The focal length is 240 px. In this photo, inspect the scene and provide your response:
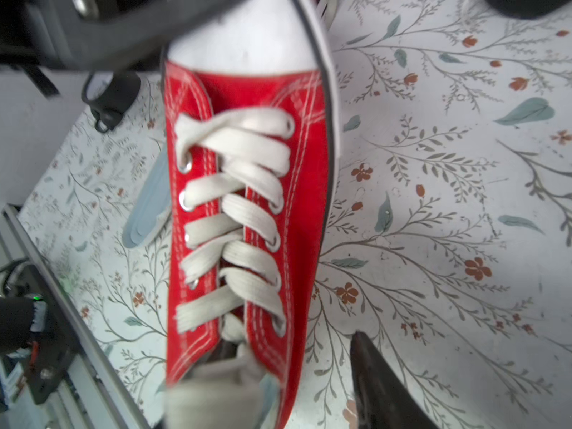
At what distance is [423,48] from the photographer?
218 mm

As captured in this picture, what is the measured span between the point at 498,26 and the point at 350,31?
0.134 metres

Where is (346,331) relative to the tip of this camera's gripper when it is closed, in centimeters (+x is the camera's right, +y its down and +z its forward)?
(4.1, 3.3, 8.4)

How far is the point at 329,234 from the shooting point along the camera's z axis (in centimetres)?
20.5

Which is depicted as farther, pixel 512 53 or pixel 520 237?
pixel 512 53

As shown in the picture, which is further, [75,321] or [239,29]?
[75,321]

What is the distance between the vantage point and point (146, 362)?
250 millimetres

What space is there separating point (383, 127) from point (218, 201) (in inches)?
6.96

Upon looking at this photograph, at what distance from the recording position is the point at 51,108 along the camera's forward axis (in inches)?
19.84

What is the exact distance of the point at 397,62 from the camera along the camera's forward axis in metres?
0.225

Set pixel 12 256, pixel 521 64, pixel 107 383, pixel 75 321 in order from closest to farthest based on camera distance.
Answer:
1. pixel 521 64
2. pixel 107 383
3. pixel 75 321
4. pixel 12 256

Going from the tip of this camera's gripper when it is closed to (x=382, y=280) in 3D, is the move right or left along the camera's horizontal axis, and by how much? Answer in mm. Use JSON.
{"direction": "right", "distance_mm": 68}

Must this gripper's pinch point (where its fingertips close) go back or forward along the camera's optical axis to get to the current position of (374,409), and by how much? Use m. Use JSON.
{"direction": "back", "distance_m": 0.024}

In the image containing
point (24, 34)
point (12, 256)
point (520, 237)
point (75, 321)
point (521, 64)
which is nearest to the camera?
point (24, 34)

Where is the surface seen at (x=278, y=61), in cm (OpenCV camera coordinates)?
(-0.3, -5.9, 9.8)

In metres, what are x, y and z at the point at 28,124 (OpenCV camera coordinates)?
(-0.506, -0.166, 0.489)

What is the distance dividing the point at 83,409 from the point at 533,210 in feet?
1.461

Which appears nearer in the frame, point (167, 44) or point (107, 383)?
point (167, 44)

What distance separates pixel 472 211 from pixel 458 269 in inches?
1.60

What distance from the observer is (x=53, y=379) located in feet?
0.937

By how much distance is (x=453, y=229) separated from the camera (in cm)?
16.8

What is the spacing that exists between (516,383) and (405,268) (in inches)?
3.17

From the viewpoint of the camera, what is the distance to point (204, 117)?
0.096 metres

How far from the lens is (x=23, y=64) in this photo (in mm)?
108

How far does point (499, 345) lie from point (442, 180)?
10.7cm

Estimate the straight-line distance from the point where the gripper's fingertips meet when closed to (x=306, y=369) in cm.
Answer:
10.8

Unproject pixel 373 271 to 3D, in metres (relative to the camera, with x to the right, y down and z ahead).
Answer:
(0.067, 0.041, 0.183)
